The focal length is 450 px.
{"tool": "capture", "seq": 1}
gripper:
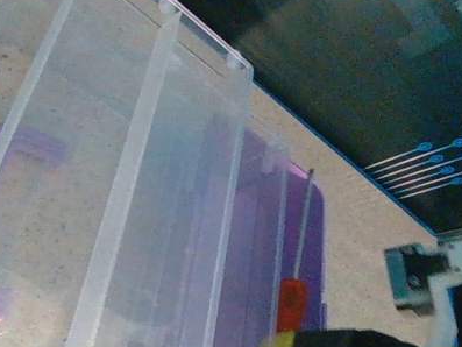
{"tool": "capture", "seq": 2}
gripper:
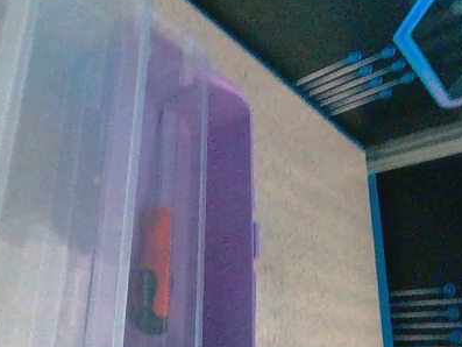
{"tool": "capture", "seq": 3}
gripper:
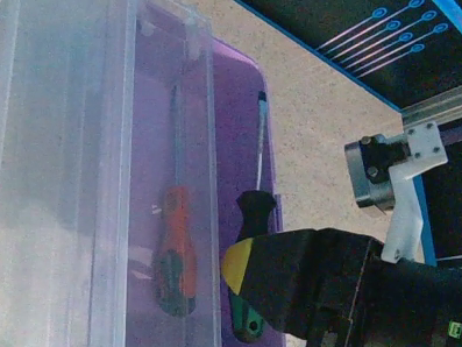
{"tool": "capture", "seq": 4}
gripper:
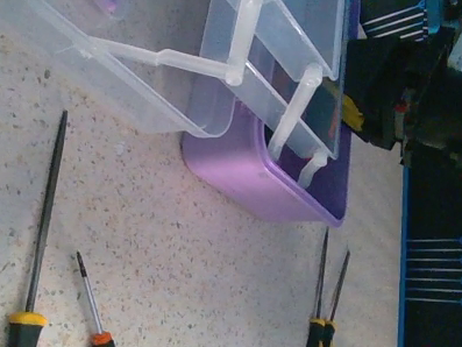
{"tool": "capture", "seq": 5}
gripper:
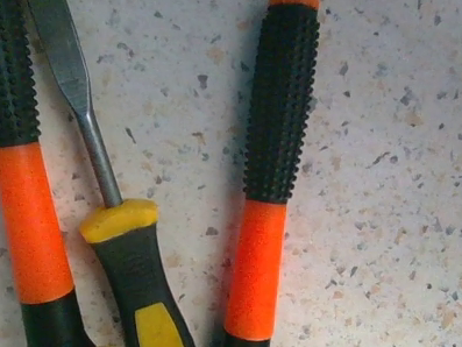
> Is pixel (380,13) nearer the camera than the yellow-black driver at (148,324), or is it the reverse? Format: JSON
{"value": "yellow-black driver at (148,324)"}
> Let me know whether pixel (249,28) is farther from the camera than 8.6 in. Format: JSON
{"value": false}
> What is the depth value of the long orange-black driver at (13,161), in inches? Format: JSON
{"value_in": 3.3}
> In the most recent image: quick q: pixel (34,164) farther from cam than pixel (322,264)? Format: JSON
{"value": false}
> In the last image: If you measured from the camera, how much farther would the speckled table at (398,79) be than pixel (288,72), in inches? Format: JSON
{"value_in": 0.9}
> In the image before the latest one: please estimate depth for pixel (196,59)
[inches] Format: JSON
{"value_in": 8.9}
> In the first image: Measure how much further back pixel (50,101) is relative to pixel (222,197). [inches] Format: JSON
{"value_in": 3.3}
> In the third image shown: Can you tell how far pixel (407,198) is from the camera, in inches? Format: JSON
{"value_in": 9.8}
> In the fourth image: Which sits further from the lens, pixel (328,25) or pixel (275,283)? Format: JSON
{"value": "pixel (275,283)"}
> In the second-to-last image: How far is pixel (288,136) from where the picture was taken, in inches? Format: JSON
{"value_in": 11.6}
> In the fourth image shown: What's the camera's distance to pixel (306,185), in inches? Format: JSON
{"value_in": 13.2}
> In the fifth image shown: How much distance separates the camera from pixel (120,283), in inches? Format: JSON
{"value_in": 3.7}
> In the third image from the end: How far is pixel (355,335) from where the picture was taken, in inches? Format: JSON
{"value_in": 9.0}
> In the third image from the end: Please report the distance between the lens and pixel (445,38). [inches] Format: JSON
{"value_in": 26.4}
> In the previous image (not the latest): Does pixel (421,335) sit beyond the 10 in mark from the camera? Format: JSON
{"value": true}
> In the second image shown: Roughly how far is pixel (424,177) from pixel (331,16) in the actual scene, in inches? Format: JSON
{"value_in": 15.6}
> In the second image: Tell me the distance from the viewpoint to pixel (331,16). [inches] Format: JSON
{"value_in": 22.5}
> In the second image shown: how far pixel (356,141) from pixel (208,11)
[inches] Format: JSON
{"value_in": 16.2}
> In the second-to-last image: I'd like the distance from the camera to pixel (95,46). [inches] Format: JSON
{"value_in": 8.3}
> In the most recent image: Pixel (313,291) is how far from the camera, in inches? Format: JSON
{"value_in": 4.7}
